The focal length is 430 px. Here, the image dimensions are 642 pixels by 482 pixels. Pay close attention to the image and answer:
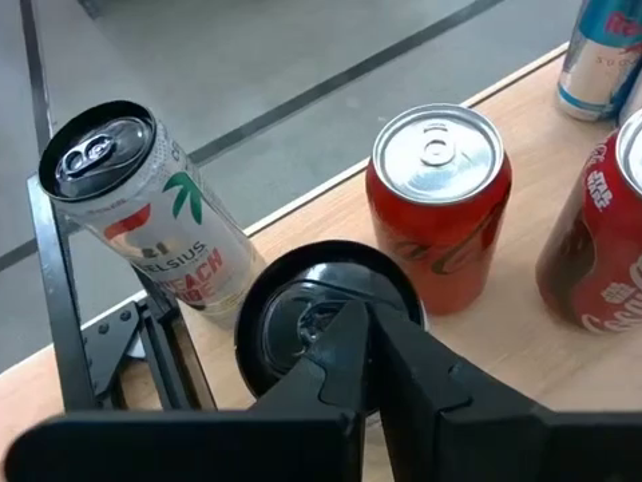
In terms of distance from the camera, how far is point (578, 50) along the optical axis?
282 millimetres

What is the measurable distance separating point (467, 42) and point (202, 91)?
1.10 m

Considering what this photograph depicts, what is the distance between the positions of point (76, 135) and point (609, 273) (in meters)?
0.24

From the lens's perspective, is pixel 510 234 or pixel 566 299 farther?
pixel 510 234

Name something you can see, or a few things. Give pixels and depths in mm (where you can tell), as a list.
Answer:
- black upright rod [54, 268]: 181 mm
- black-topped can [323, 322]

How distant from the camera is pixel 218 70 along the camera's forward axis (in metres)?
1.91

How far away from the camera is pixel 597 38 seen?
0.866ft

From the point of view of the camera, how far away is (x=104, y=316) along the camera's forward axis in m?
0.35

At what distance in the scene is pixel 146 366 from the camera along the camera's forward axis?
0.34 meters

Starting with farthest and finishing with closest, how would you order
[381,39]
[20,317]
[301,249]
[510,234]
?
1. [381,39]
2. [20,317]
3. [510,234]
4. [301,249]

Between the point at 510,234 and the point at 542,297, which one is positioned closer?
the point at 542,297

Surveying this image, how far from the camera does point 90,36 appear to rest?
2295 mm

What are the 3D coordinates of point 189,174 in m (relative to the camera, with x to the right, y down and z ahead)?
(-0.060, -0.030, 0.199)

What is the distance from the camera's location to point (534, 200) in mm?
297

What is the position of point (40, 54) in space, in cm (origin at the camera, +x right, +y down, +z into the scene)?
(-149.8, -99.7, 232.6)

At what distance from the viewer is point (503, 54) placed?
5.185ft

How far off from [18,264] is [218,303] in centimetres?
172.4

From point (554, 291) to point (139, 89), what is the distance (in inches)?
82.94
